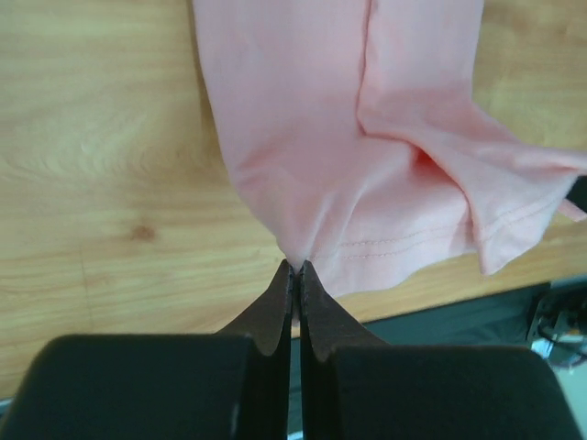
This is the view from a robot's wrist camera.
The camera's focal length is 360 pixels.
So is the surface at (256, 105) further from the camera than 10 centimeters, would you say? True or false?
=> true
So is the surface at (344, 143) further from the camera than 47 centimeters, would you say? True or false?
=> false
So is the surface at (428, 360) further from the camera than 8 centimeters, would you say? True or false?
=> false
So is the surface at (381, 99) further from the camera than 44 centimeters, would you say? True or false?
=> false
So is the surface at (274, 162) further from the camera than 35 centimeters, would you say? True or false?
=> false
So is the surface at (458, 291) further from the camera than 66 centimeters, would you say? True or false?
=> false
